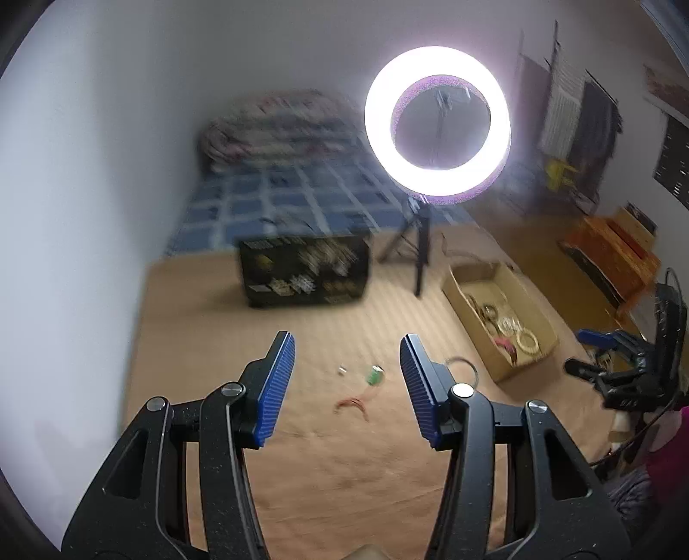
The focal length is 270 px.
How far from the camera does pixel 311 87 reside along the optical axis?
1.22 metres

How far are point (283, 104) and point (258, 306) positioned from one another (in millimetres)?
873

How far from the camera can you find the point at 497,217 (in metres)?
1.64

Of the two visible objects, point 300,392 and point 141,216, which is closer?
point 300,392

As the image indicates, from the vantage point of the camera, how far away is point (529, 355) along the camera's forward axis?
429 mm

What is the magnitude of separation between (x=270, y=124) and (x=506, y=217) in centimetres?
166.9

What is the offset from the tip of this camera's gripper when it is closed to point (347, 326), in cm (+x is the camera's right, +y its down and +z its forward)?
(0.4, 6.4, 34.9)

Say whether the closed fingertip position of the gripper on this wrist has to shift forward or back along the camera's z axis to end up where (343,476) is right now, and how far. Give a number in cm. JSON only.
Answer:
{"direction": "forward", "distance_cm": 15.0}

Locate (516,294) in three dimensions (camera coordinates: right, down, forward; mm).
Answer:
(395, 52, 522)

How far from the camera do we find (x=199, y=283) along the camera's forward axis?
51.8 cm

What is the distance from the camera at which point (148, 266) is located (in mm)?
508

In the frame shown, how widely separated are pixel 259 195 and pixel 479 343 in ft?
2.66

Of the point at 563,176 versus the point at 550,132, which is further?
the point at 563,176

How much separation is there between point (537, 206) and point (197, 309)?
262.3 cm

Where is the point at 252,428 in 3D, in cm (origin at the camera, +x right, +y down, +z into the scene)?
(-2.8, 4.8, 6.7)

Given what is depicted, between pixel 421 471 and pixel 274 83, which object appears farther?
pixel 274 83

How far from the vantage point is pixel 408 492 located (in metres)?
0.26

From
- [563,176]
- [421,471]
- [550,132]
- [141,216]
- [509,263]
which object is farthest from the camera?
[563,176]

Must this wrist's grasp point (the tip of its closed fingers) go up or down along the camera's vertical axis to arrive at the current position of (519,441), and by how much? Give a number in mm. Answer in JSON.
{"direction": "down", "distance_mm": 17}

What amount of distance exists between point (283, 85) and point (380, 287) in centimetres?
128.8

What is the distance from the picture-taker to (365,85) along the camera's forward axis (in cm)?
131.0

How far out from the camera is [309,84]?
1.21 m

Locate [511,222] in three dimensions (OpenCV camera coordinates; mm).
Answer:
(1191, -353, 1612)

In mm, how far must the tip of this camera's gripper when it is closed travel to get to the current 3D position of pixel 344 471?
283

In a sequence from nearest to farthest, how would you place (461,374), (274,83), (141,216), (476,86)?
1. (476,86)
2. (461,374)
3. (141,216)
4. (274,83)

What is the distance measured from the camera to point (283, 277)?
46.6 centimetres

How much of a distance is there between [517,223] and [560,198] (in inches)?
57.01
